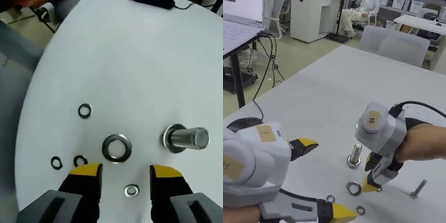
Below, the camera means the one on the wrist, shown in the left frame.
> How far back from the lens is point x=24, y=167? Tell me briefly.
Roughly 15.2cm.
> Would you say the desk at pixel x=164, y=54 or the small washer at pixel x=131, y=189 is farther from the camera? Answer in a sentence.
The desk sits farther back.
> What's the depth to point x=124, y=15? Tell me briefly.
About 19.3cm from the camera.
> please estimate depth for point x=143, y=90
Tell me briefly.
15.9cm.
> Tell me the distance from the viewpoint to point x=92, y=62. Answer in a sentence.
That's 17.4cm.
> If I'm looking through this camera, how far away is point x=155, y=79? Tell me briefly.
Roughly 16.1cm.
